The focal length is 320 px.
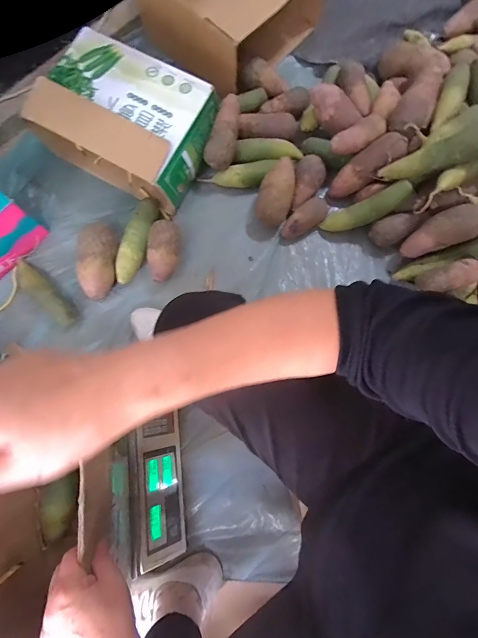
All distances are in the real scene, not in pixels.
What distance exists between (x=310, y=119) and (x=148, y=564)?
1.063m

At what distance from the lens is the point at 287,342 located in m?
0.228

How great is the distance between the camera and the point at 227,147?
0.740 m

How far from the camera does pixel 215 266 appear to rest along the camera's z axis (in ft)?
2.588

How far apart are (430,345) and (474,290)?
0.718m

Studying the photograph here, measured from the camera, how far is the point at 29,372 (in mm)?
186

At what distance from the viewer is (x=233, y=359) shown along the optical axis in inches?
8.55

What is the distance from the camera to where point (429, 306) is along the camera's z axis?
0.711ft

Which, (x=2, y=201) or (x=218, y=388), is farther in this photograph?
(x=2, y=201)

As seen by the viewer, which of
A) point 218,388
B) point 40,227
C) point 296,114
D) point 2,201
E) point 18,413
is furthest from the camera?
point 296,114

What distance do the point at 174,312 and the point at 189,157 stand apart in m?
0.537

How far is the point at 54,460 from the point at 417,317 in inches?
9.35

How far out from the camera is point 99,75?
0.729 meters

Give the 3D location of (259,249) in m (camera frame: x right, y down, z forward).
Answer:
(0.052, -0.173, 0.801)

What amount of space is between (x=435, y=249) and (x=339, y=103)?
1.360 ft

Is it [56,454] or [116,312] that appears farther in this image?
[116,312]

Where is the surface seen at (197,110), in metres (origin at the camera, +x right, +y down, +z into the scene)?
(-0.091, -0.452, 0.702)

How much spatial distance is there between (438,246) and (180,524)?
2.676ft

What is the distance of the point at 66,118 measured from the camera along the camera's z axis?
0.711 m

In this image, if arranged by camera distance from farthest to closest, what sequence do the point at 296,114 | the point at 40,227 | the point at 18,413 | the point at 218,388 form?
the point at 296,114, the point at 40,227, the point at 218,388, the point at 18,413

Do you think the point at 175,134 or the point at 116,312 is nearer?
the point at 175,134

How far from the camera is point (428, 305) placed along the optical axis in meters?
0.217

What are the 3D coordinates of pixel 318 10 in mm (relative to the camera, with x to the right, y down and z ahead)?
(224, -863, 907)
